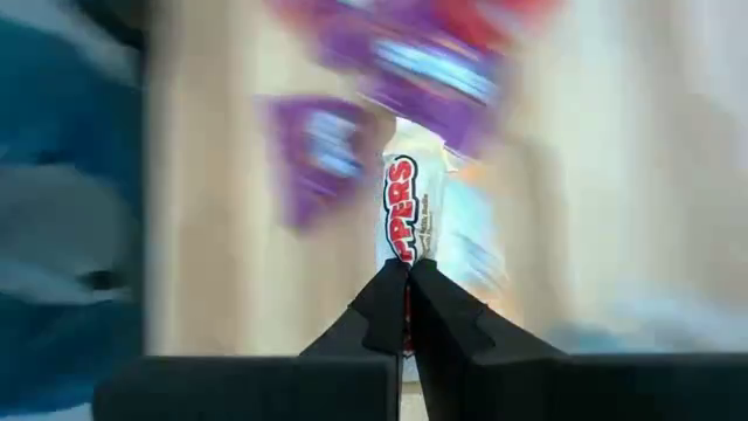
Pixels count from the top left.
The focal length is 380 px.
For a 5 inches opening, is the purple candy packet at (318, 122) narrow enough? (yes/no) Yes.
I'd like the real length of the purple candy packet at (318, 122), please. 6.8 centimeters.
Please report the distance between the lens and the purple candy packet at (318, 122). 22.6 centimeters.
